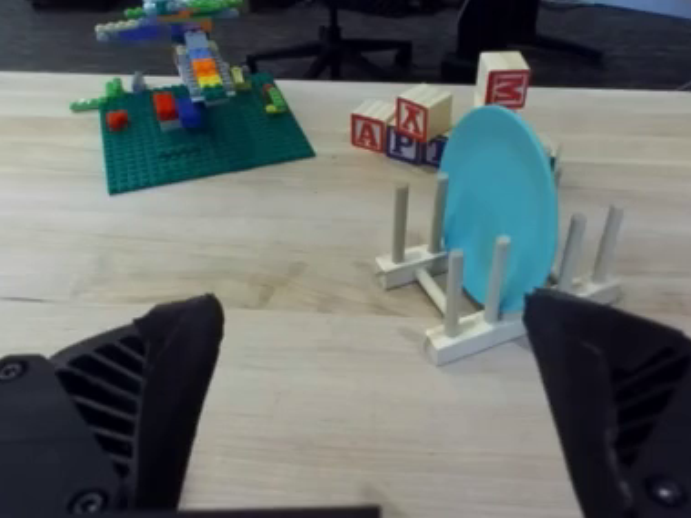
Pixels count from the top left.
Question: From where this photo was taken, how far away is the small light-wood dowel dish rack at x=498, y=294?
Answer: The camera is 359 millimeters from the small light-wood dowel dish rack at x=498, y=294.

Question: Estimate the distance between the camera and the green brick baseplate at x=201, y=135.
Answer: About 561 millimeters from the camera.

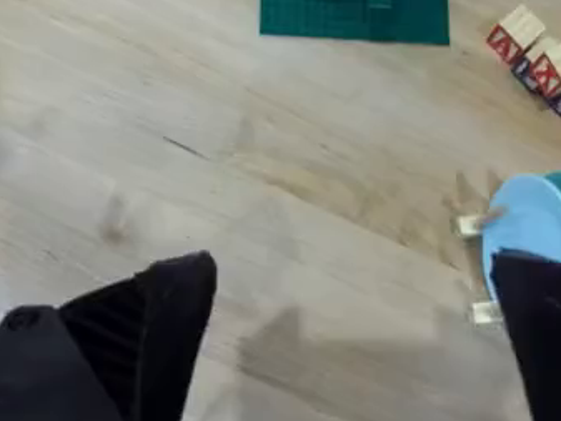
Question: From where this photo was taken, how far away is the blue plate at x=535, y=230?
Answer: The camera is 395 millimeters from the blue plate at x=535, y=230.

Question: Estimate the distance between the camera and the dish rack at x=475, y=227.
Answer: About 453 millimeters from the camera.

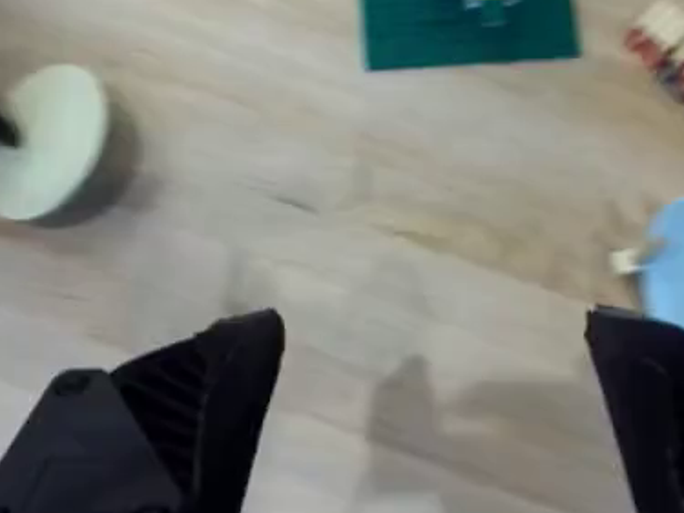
Question: From where this photo was taken, how far away is point x=673, y=6?
Answer: The camera is 447 millimeters from point x=673, y=6.

Question: Estimate the distance between the camera and the rack at x=626, y=261.
Answer: About 423 millimeters from the camera.

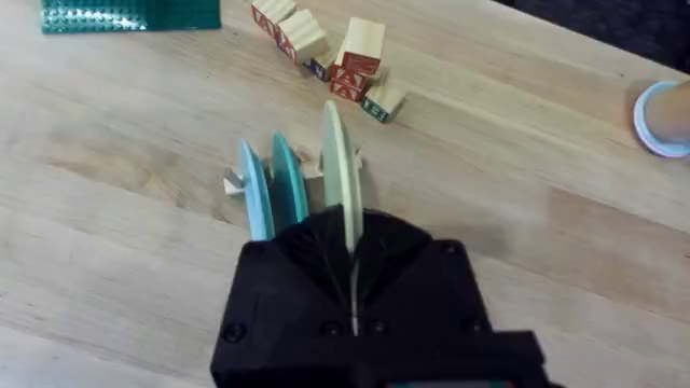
Question: From where this photo was taken, how far away is point x=238, y=55?
Answer: The camera is 385 millimeters from point x=238, y=55.

Question: Estimate the distance between the camera and the teal plate at x=286, y=184.
Answer: About 275 millimeters from the camera.

